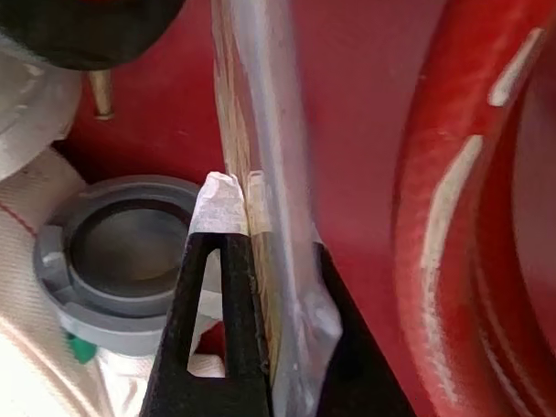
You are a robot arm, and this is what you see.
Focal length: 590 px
> What distance is pixel (16,323) from the camera at?
11.1 inches
> Distance, pixel (336,88) to pixel (16,323)?
7.5 inches
> From the camera, how far is pixel (95,245)?
11.5 inches
> How far from the camera would you say pixel (57,183) is?
12.7 inches
> Which lies at the greater depth: pixel (336,88) or pixel (48,122)?
pixel (336,88)
